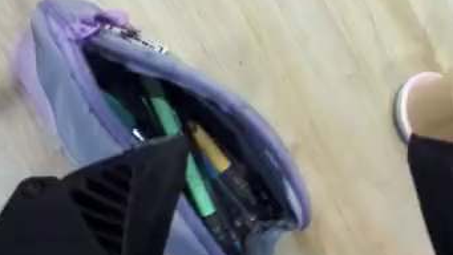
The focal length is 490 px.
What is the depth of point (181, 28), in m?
0.380
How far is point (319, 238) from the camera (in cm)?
39.4
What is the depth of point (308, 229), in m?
0.392
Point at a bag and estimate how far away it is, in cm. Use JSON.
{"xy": [85, 60], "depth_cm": 26.5}
